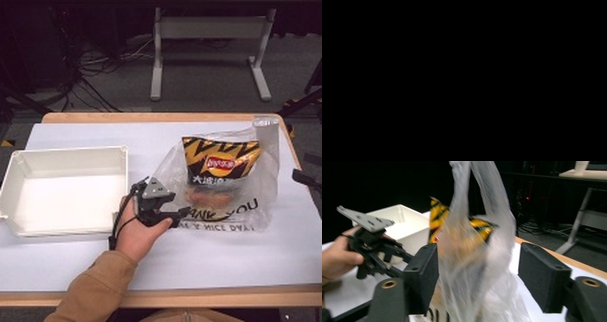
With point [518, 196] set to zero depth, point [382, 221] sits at -158.4 centimeters.
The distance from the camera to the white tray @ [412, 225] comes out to 64.0 centimeters.
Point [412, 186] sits 114.7 centimeters from the camera.
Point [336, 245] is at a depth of 29.8 centimeters.
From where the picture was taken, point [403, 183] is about 108.9 centimeters away.
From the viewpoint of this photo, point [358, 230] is 30.2 centimeters away.
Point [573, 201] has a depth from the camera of 178.0 centimeters.
